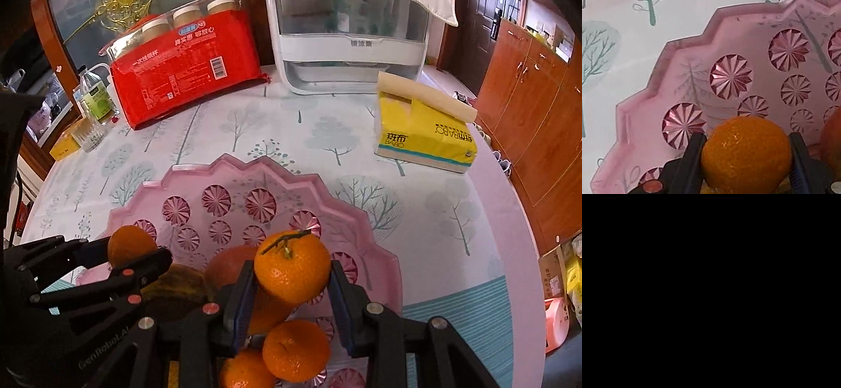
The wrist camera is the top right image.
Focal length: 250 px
(1) What gripper opening do I need for the mandarin @ [744, 167]? In meters, please. No need to be exact. Return JSON.
Solution: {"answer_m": 0.03}
(2) Say how far the pink scalloped tray @ [702, 48] is from the mandarin @ [744, 167]. In meters, please. No need to be exact. Return JSON.
Solution: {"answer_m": 0.08}
(3) Could you check which is nearer to the camera, the mandarin @ [744, 167] or the pink scalloped tray @ [702, 48]? Return JSON.
Solution: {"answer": "mandarin"}
